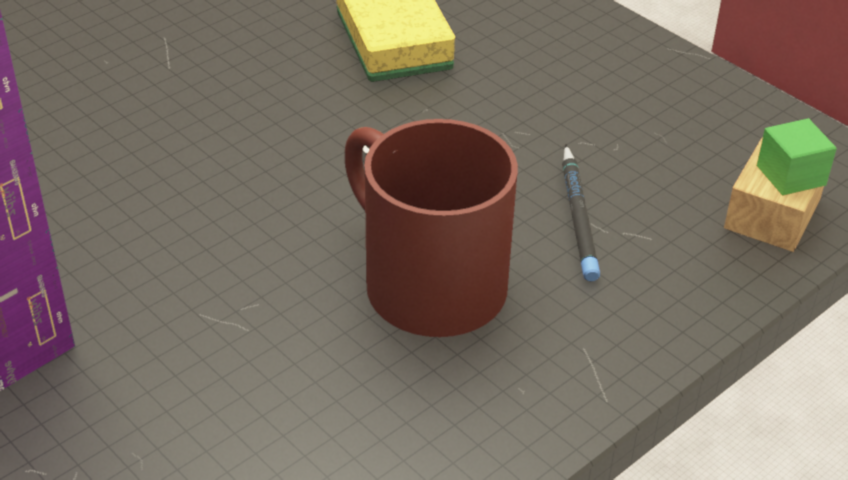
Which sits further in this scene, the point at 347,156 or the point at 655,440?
the point at 347,156

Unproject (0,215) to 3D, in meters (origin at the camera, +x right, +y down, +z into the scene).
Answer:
(-0.191, -0.011, 0.610)

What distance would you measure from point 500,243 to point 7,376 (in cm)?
25.1

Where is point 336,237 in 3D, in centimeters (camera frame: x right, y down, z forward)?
(-4.9, -0.1, 75.6)

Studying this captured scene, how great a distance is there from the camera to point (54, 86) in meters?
0.857

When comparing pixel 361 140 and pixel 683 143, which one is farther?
pixel 683 143

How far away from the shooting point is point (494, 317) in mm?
711

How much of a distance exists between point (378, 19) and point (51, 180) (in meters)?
0.232

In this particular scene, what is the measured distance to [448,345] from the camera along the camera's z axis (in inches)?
27.38

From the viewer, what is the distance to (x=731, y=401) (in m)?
1.814

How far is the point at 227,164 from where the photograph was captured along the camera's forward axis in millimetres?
802

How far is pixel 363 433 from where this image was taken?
0.651 meters

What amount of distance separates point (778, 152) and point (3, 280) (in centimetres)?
40.6

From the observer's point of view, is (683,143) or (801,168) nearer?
(801,168)

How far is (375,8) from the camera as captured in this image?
88.3 centimetres

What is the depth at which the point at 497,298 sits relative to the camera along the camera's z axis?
2.308 feet

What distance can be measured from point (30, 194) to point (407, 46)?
0.309m
